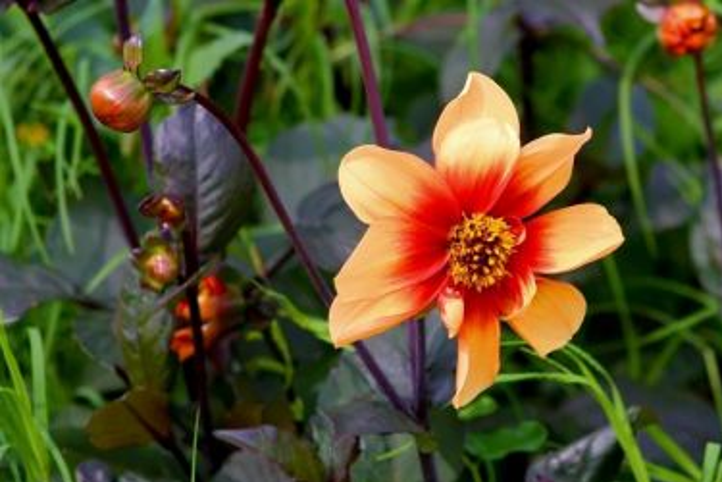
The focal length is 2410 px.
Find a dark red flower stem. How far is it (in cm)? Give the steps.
Location: (293, 238)
Endpoints: (185, 87), (397, 407)
Size in the image = sqrt((397 - 185)^2 + (407 - 87)^2) = 384 px
True size: about 12.2 cm
Depth = focal length * true size / size in the image = 2410 * 12.2 / 384 = 76.6 cm
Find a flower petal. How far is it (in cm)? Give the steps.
Location: (395, 187)
Endpoints: (339, 168), (461, 213)
Size in the image = sqrt((461 - 339)^2 + (213 - 168)^2) = 130 px
True size: about 3.8 cm
Depth = focal length * true size / size in the image = 2410 * 3.8 / 130 = 70.4 cm
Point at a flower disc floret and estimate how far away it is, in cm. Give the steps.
Location: (480, 251)
Endpoints: (466, 286), (493, 216)
Size in the image = sqrt((493 - 466)^2 + (286 - 216)^2) = 75 px
True size: about 2.2 cm
Depth = focal length * true size / size in the image = 2410 * 2.2 / 75 = 70.7 cm
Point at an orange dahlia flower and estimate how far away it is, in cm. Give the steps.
Location: (468, 236)
Endpoints: (345, 344), (588, 132)
Size in the image = sqrt((588 - 345)^2 + (344 - 132)^2) = 322 px
True size: about 9.6 cm
Depth = focal length * true size / size in the image = 2410 * 9.6 / 322 = 71.9 cm
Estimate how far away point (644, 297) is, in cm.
108.1
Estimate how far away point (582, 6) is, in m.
0.959
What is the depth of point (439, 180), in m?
0.714
